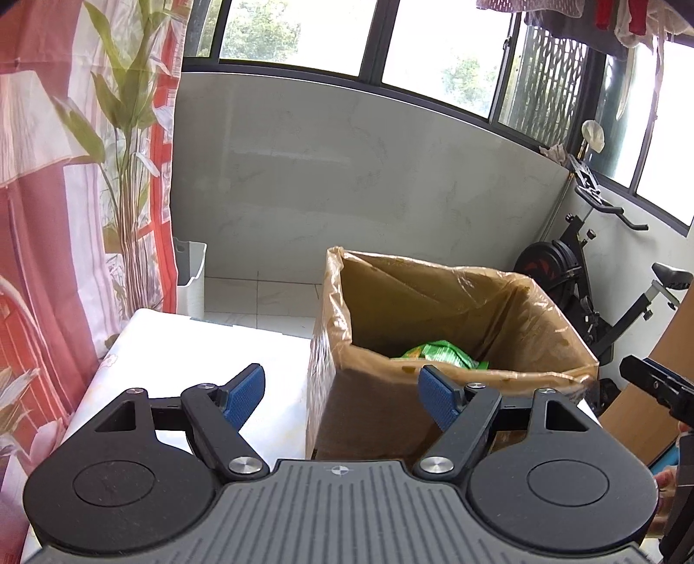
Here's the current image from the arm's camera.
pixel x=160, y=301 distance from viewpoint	70 cm
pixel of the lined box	x=369, y=408
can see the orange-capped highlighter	no
